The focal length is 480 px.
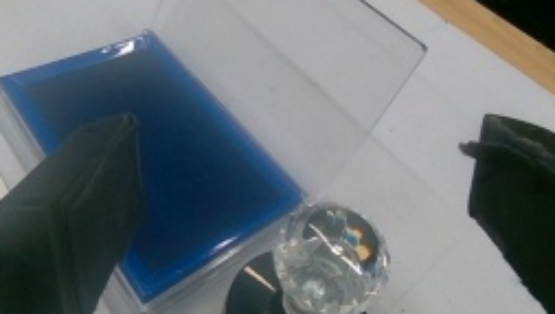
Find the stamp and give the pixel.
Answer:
[299,312]

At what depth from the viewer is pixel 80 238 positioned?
0.07 m

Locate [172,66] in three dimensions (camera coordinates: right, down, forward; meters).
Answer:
(-0.057, -0.049, 0.254)

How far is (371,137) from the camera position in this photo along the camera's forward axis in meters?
0.28

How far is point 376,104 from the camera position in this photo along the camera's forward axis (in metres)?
0.20

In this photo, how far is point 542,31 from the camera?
1.64 m

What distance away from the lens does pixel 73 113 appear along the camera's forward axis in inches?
8.65

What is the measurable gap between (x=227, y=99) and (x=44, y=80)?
0.09 metres

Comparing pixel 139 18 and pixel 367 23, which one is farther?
pixel 139 18

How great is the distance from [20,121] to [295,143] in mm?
132

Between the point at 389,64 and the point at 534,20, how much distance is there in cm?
177.0

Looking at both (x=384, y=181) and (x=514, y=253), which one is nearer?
(x=514, y=253)

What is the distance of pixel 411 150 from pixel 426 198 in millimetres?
33

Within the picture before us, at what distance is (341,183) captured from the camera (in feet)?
0.81

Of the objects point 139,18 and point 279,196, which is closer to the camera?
point 279,196

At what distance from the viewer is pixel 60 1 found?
0.954 feet

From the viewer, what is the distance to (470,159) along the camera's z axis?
28.1 centimetres

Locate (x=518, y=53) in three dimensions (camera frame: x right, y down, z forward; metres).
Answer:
(0.207, -0.089, 0.408)
